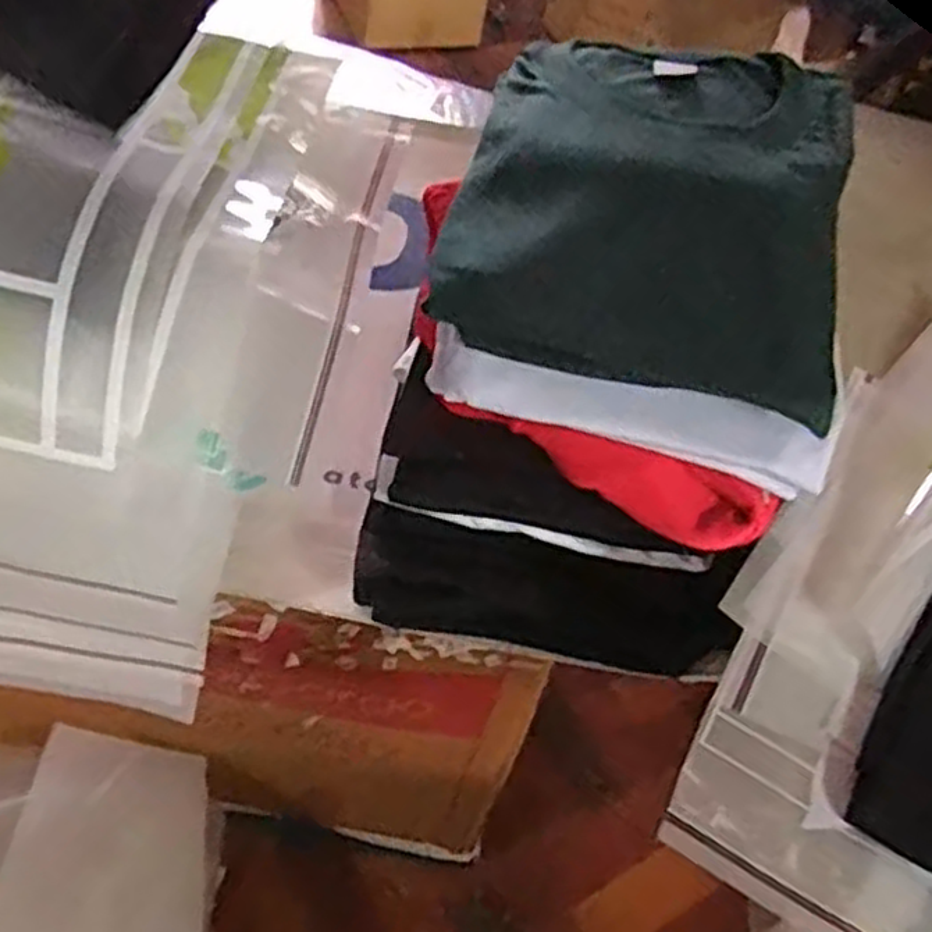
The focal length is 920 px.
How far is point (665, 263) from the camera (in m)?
0.489
